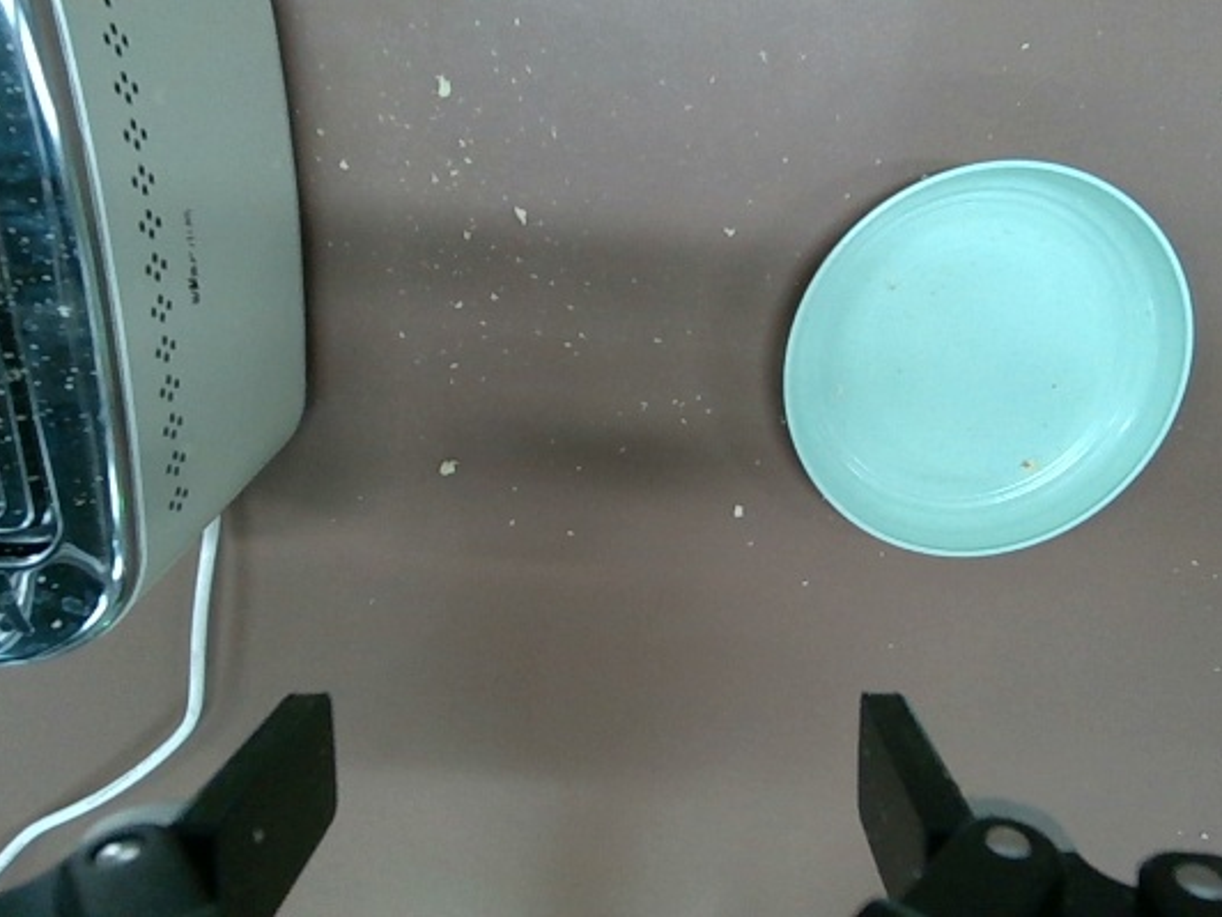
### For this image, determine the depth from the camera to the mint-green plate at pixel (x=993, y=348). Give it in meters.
0.441 meters

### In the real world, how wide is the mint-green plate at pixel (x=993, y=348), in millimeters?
199 millimeters

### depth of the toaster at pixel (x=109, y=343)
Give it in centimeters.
25.1 centimeters

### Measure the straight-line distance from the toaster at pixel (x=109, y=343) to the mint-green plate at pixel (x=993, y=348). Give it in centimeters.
37.5 centimeters

